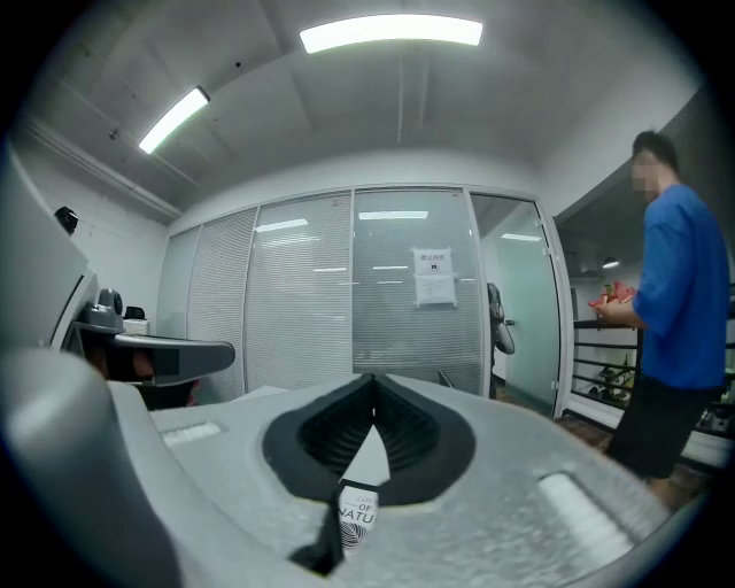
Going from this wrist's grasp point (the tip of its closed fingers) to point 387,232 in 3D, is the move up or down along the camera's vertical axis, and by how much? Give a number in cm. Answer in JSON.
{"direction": "up", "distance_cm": 59.7}

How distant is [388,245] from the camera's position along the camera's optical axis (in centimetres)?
158.1

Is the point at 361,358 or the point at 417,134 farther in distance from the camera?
the point at 417,134

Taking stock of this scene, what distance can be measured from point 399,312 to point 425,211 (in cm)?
102.5

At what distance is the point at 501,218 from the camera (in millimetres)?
1612

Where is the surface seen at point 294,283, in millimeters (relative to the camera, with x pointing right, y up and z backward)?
(-741, 67, -1613)

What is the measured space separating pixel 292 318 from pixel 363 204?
1.326 meters

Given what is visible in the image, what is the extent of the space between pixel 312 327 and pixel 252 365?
838 millimetres

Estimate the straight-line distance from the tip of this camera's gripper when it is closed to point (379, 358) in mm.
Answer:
1443

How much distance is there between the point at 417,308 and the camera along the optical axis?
1476 millimetres

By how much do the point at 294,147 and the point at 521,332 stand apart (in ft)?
13.411

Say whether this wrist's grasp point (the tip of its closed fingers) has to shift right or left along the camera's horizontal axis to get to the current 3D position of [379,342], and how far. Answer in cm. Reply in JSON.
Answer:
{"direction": "right", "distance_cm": 8.2}

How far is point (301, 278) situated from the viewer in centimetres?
161.4

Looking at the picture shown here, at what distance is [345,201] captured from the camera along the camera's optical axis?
1.700 metres

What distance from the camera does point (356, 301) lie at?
1.530m

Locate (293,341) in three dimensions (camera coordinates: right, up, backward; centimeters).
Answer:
(-72.9, -48.8, -152.8)

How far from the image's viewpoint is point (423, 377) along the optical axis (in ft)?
4.549

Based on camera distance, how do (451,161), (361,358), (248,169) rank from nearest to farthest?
(361,358)
(451,161)
(248,169)

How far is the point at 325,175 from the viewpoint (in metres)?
1.793

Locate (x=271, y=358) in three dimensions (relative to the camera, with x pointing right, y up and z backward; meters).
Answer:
(-0.980, -0.682, -1.523)

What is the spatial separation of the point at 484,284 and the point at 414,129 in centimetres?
215.3

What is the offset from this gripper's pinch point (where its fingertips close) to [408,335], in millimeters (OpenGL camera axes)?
(327, -342, -1344)

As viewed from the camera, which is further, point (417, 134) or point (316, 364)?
point (417, 134)

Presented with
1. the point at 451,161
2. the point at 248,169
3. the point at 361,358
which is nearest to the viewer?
the point at 361,358

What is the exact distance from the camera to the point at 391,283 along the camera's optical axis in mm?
1527

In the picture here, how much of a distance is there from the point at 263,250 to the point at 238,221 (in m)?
0.699

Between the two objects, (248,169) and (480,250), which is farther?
(248,169)
